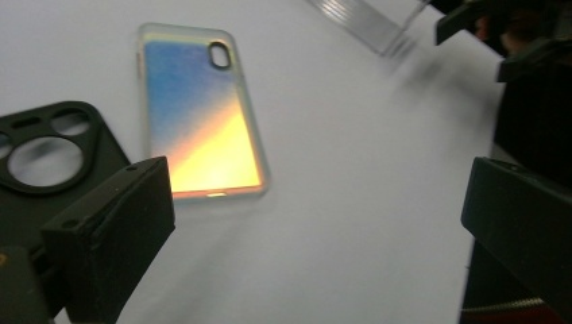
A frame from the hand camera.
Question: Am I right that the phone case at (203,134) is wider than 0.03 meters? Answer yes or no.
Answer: Yes

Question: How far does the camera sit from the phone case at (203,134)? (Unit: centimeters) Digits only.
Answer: 20.0

